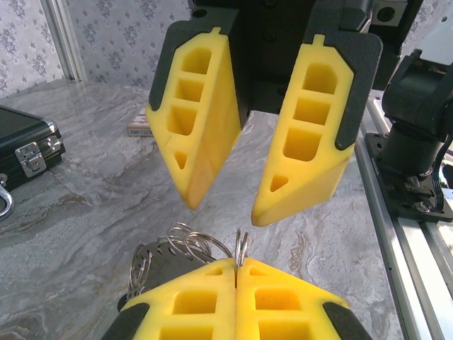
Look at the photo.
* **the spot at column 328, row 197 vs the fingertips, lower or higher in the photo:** higher
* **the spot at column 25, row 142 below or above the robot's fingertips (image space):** above
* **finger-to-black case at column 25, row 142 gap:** 36 cm
